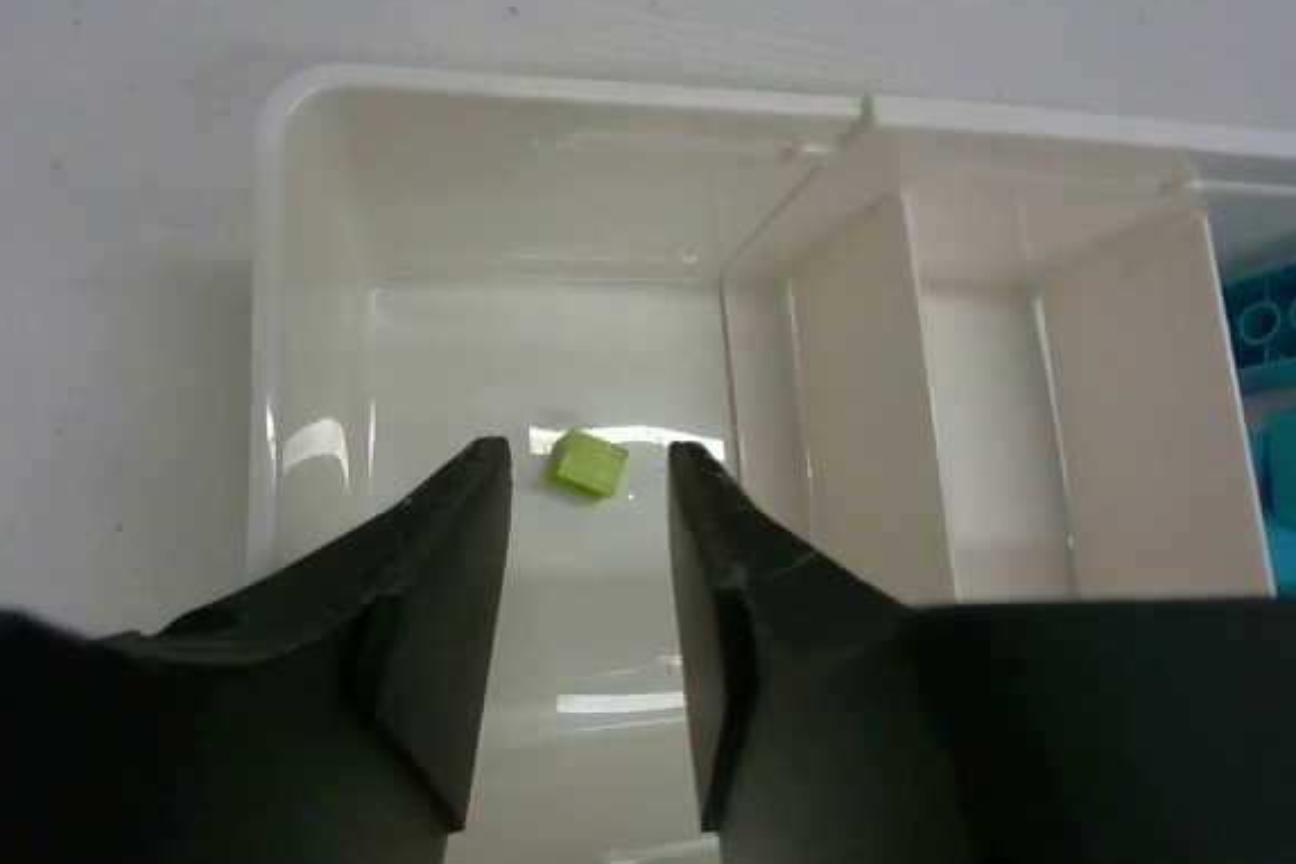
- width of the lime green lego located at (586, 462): 0.7 inches.
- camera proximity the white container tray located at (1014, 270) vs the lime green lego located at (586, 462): The lime green lego.
